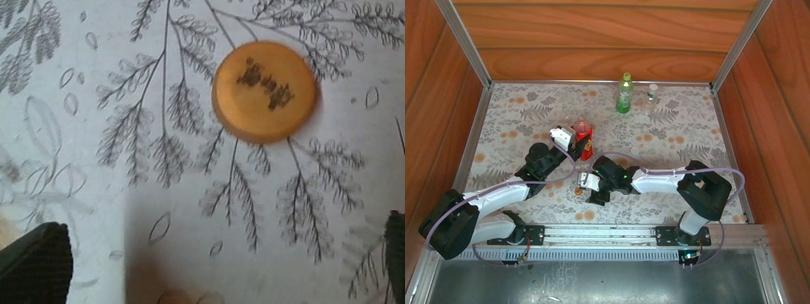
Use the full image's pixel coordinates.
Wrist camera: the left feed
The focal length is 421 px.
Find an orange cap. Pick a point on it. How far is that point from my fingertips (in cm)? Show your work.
Where the fingertips would meet: pixel (229, 238), depth ≈ 9.6 cm
Orange cap: pixel (264, 93), depth ≈ 12.0 cm
Ahead = object depth − fingertip depth = 12.0 − 9.6 = 2.4 cm
Right of the fingertips ≈ 1.1 cm
Down from the fingertips ≈ -3.3 cm
Total distance = √(ahead² + right² + down²) = √(2.4² + 1.1² + (-3.3)²) = 4.2 cm
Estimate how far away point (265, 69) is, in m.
0.12
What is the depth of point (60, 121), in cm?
13.0
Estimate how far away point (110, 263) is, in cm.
12.1
